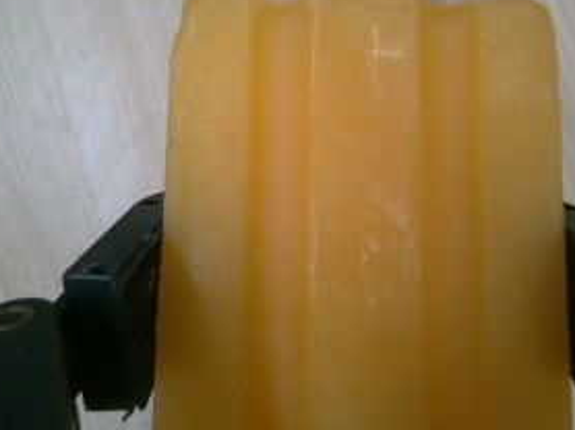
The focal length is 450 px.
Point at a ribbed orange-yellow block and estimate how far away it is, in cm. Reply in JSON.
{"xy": [362, 278], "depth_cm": 7.1}
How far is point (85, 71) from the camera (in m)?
0.175
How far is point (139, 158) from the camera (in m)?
0.170
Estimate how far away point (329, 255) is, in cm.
7.2
